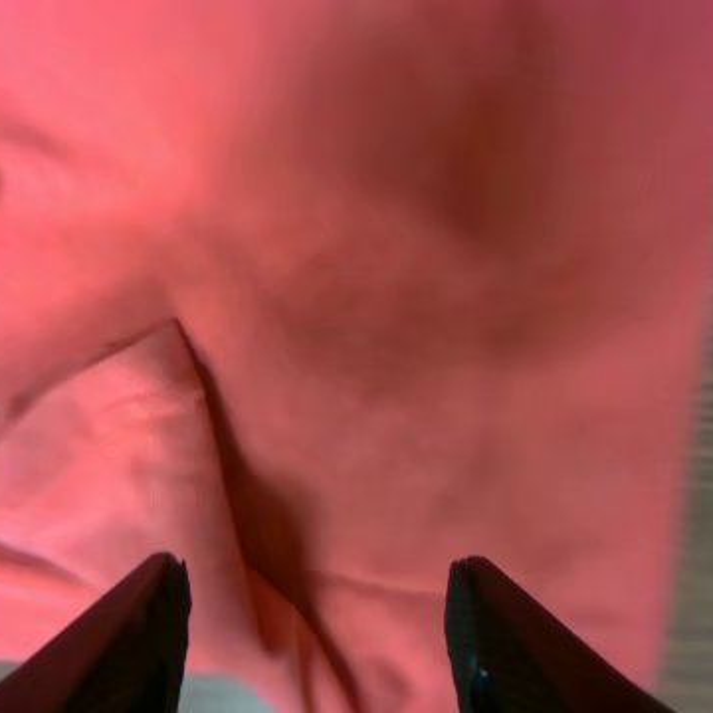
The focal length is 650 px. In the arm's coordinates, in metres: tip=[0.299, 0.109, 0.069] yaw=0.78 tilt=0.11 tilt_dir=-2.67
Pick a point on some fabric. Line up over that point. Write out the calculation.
Fabric: at (212, 280)
Spot straight below the gripper: (346, 374)
Gap right in the picture ~ -0.034 m
Gap up in the picture ~ 0.022 m
Picture right, in the arm's axes = (cos(yaw), sin(yaw)) = (cos(0.78), sin(0.78)) = (0.711, 0.703)
Picture up, in the arm's axes = (-sin(yaw), cos(yaw)) = (-0.703, 0.711)
Move = gap right * picture right + gap up * picture up = -0.034 * (0.711, 0.703) + 0.022 * (-0.703, 0.711) = (-0.040, -0.008) m
New position = tip + move = (0.299, 0.109) + (-0.040, -0.008) = (0.259, 0.101) m
Length of the move = sqrt((-0.040)**2 + (-0.008)**2) = 0.041 m
Lined up before moving (within 0.02 m)? 0.041 >= 0.02, so no
